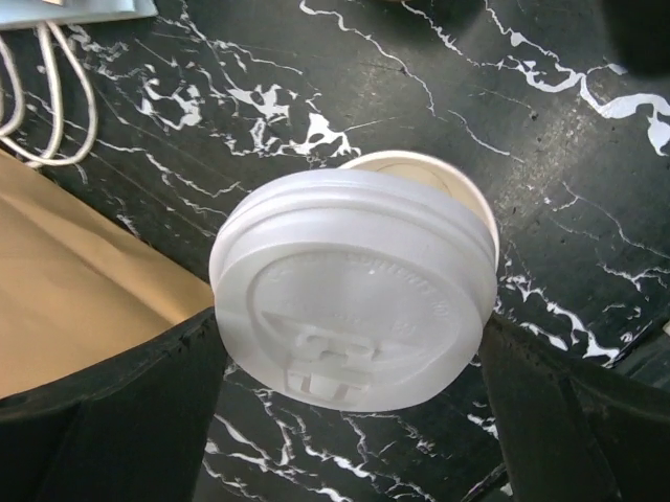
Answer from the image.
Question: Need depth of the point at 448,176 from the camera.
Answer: Its depth is about 27.0 centimeters.

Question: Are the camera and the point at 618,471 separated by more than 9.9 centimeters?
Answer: no

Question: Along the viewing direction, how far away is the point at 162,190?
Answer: 31.0 centimeters, roughly.

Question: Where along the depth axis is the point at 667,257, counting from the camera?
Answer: I'd estimate 26.1 centimeters.

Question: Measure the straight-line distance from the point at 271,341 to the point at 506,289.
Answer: That's roughly 19.8 centimeters.

